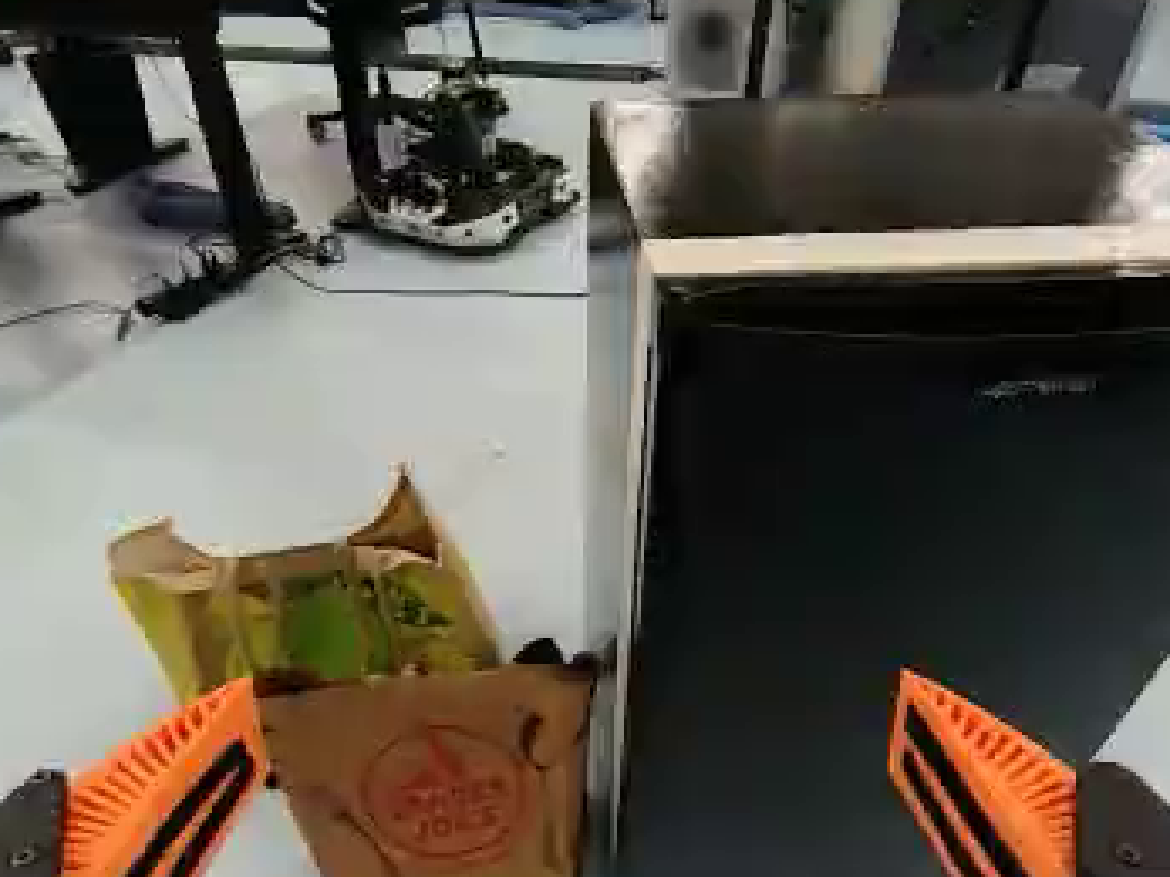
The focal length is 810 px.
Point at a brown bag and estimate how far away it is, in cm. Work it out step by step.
Location: (355, 844)
Edge pixels: (284, 792), (585, 792)
Size in pixels = 585 - 284 = 301 px
Actual size: about 32.1 cm
Depth = focal length * actual size / size in pixels = 810 * 32.1 / 301 = 86.4 cm
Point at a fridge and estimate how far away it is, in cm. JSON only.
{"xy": [972, 588], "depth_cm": 59.5}
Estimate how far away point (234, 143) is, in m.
2.057
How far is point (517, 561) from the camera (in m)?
1.426
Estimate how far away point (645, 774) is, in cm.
73.1
